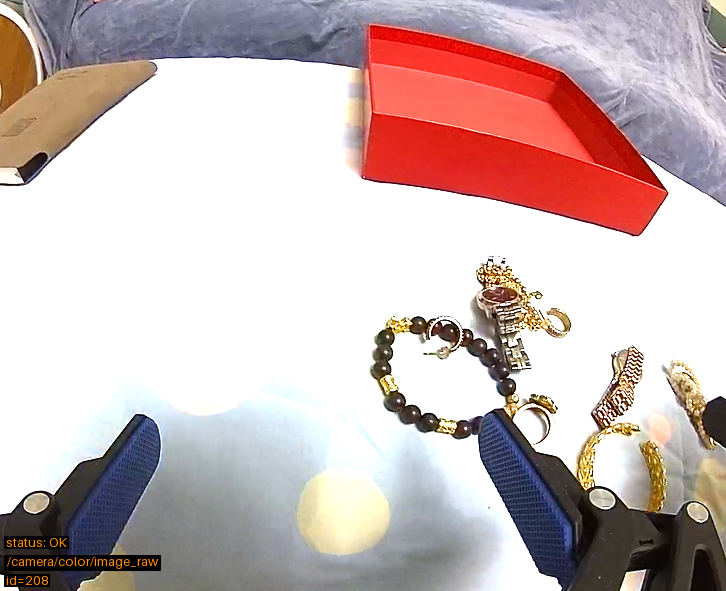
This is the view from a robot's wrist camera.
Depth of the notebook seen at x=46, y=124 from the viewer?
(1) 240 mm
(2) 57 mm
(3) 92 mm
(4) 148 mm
(1)
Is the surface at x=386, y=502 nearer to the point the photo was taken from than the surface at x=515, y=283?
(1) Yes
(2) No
(1)
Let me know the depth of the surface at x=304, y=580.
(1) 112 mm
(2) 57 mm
(1)
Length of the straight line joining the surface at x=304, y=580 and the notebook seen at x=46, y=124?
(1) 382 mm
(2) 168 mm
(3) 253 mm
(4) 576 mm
(1)
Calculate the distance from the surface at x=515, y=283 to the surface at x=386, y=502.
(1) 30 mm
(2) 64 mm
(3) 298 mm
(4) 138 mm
(4)
